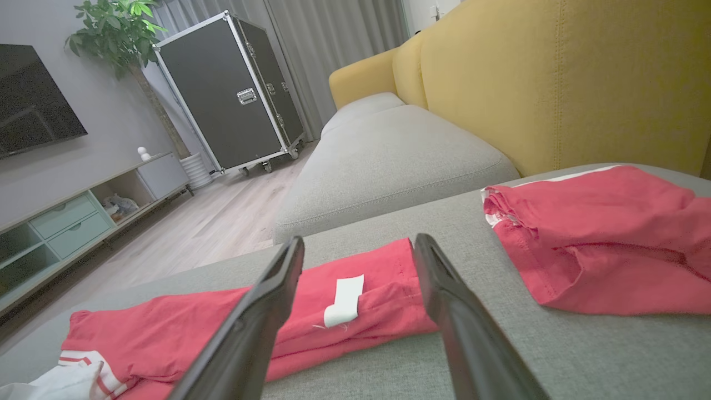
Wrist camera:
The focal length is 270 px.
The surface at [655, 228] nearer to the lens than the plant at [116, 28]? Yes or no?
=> Yes
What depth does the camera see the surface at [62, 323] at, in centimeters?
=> 43.8 cm from the camera.
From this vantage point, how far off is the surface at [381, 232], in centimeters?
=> Depth: 36.0 cm.
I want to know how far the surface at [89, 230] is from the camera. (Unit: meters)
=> 1.809 m or so.
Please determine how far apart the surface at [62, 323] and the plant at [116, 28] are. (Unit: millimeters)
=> ~3069 mm
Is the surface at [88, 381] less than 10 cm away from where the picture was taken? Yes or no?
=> No
